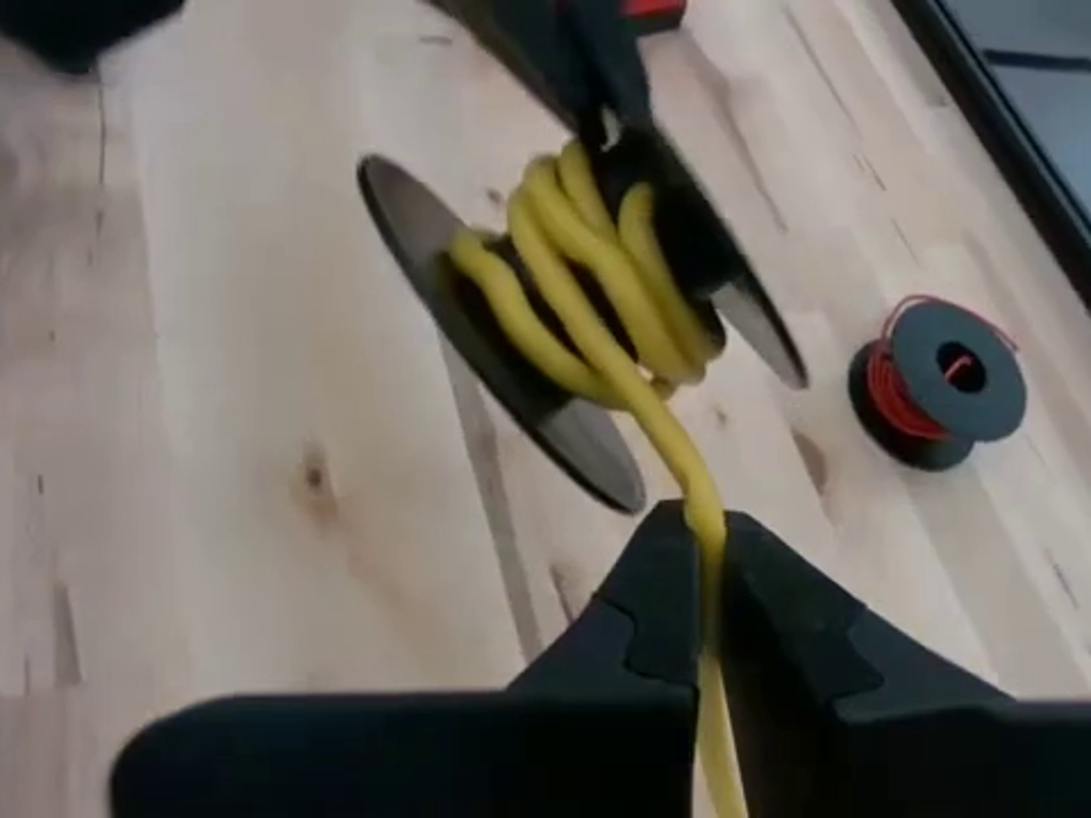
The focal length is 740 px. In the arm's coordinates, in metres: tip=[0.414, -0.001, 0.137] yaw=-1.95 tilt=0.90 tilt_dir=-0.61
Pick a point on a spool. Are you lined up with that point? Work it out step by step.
Spool: at (935, 376)
Where the gripper would land, going straight down: (541, 687)
Gap right in the image ≈ 0.145 m
Gap up in the image ≈ 0.120 m
Image right, in the arm's axes = (cos(yaw), sin(yaw)) = (cos(-1.95), sin(-1.95)) = (-0.370, -0.929)
Image up, in the arm's axes = (-sin(yaw), cos(yaw)) = (0.929, -0.370)
Move = gap right * image right + gap up * image up = 0.145 * (-0.370, -0.929) + 0.120 * (0.929, -0.370) = (0.058, -0.179) m
New position = tip + move = (0.414, -0.001) + (0.058, -0.179) = (0.472, -0.180) m
Length of the move = sqrt(0.058^2 + (-0.179)^2) = 0.188 m
Lined up (within 0.02 m)? 0.188 >= 0.02, so no
